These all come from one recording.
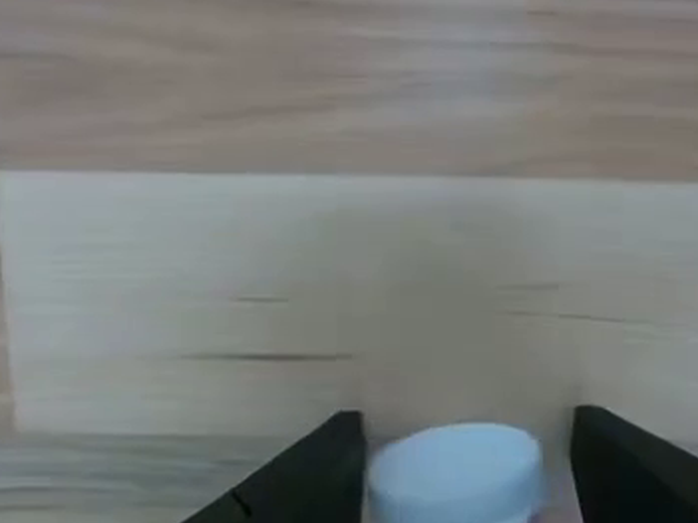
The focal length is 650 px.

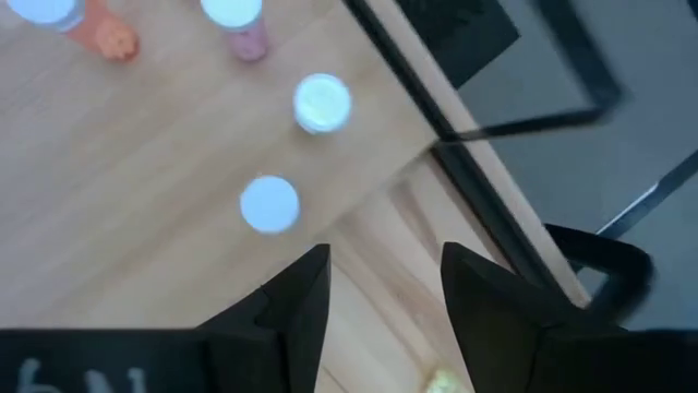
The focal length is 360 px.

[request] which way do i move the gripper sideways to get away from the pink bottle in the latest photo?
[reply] Right
